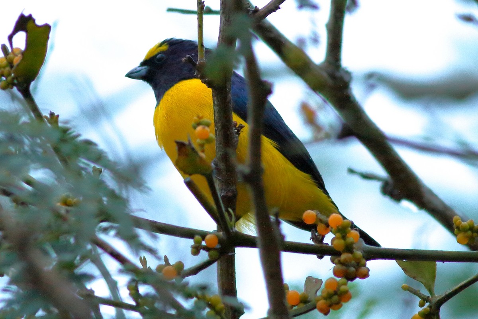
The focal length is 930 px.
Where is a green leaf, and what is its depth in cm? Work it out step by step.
Position in the image: (30, 47)
Opposite edges: (28, 83), (31, 14)
Apparent size = √((31 − 28)² + (83 − 14)²) = 69 px
Real size ≈ 2.1 cm
Distance from the camera = focal length × real size ÷ apparent size = 930 × 2.1 ÷ 69 = 28.3 cm
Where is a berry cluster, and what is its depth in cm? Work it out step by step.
Position in the image: (346, 247)
Opposite edges: (336, 213), (354, 279)
Apparent size = √((354 − 336)² + (279 − 213)²) = 68 px
Real size ≈ 2.3 cm
Distance from the camera = focal length × real size ÷ apparent size = 930 × 2.3 ÷ 68 = 31.5 cm
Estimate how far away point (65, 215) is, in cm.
25.1
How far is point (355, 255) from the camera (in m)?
0.308
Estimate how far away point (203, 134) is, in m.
0.291
